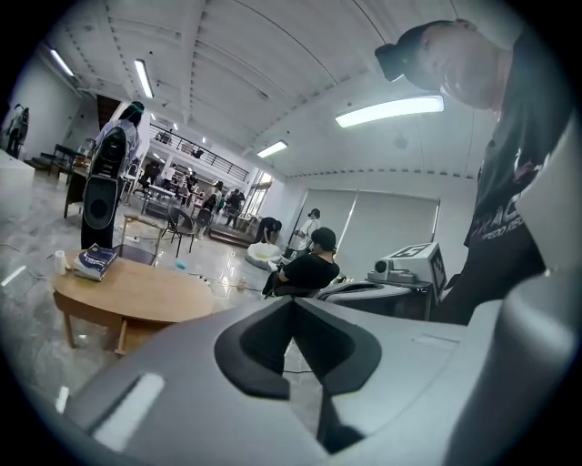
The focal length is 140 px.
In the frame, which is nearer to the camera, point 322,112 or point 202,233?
point 322,112

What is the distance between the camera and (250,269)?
278.6 centimetres

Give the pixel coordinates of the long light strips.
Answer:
(389, 109)

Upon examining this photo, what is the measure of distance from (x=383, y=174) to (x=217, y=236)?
4593 millimetres

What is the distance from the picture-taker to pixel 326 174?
372.7 cm

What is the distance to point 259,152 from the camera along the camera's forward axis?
3.115m

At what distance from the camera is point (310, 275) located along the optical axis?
1.149m

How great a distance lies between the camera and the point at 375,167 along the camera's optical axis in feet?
8.181

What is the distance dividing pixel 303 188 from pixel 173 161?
24.959ft

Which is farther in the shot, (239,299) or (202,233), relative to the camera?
(202,233)

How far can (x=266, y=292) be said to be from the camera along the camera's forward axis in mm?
1814

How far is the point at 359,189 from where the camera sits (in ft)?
9.645

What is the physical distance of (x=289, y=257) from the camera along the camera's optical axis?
3442 mm

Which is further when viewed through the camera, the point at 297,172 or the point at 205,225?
the point at 297,172

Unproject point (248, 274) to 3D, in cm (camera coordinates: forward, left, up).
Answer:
(251.8, 81.0, -85.1)

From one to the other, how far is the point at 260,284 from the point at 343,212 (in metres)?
2.527

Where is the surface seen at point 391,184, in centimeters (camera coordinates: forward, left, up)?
(237.3, -207.2, 94.9)

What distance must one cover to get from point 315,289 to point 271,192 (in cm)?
466.1
